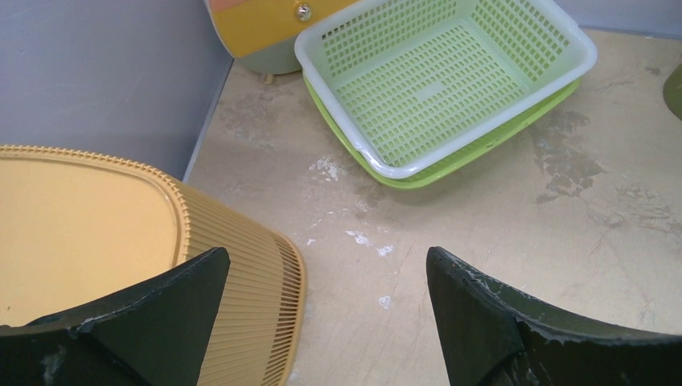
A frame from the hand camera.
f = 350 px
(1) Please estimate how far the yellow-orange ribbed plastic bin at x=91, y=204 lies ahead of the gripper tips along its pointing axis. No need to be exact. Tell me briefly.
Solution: Still 0.06 meters.
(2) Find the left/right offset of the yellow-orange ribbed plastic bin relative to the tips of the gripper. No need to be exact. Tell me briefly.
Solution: Roughly 0.15 meters left for the yellow-orange ribbed plastic bin.
